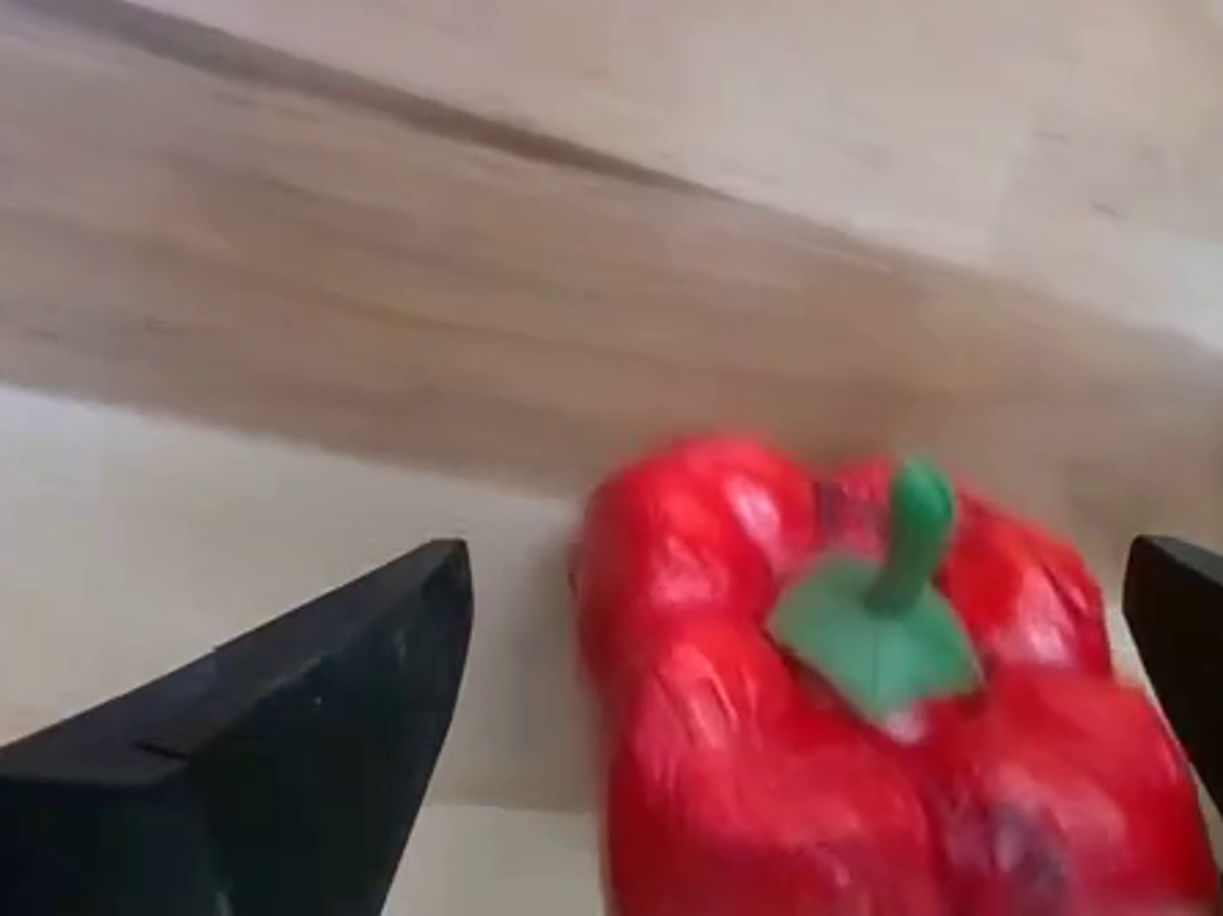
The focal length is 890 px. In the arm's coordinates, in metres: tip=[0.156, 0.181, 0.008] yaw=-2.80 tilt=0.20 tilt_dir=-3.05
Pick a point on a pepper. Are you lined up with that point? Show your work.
Pepper: pixel (889, 755)
Going straight down, the gripper lands at: (821, 578)
Offset right in the picture ≈ 0.002 m
Offset up in the picture ≈ -0.009 m
Picture right, in the arm's axes = (cos(yaw), sin(yaw)) = (cos(-2.80), sin(-2.80)) = (-0.942, -0.335)
Picture up, in the arm's axes = (-sin(yaw), cos(yaw)) = (0.335, -0.942)
Move = offset right × picture right + offset up × picture up = 0.002 × (-0.942, -0.335) + (-0.009) × (0.335, -0.942) = (-0.005, 0.008) m
New position = tip + move = (0.156, 0.181) + (-0.005, 0.008) = (0.151, 0.189) m
Distance to move = √((-0.005)² + 0.008²) = 0.009 m
Lined up (within 0.02 m)? 0.009 < 0.02, so yes
